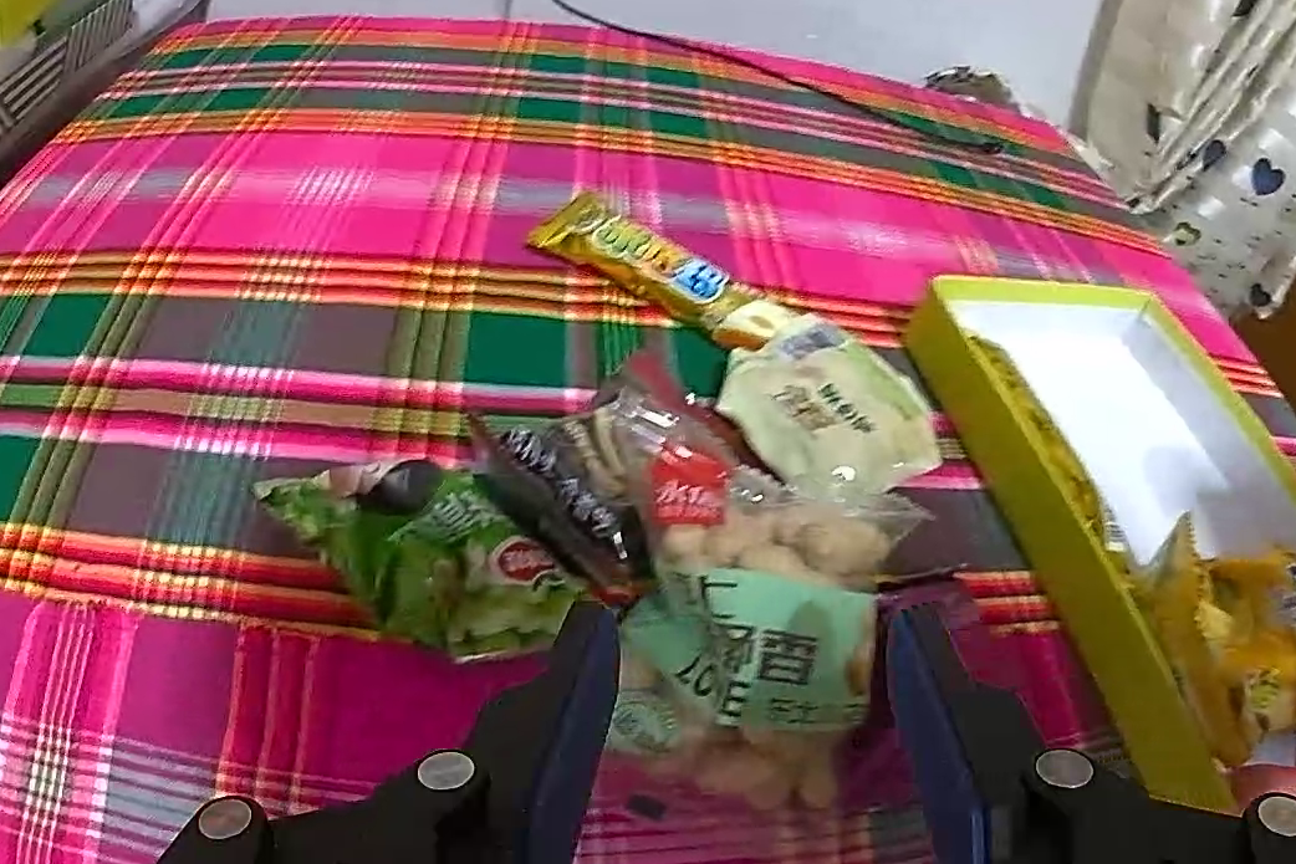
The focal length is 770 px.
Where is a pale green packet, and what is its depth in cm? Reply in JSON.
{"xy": [748, 647], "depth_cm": 15.0}
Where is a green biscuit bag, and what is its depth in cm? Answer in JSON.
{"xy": [416, 540], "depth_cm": 17.1}
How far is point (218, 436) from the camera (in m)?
0.20
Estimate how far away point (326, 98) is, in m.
0.36
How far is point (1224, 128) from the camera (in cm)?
72.5
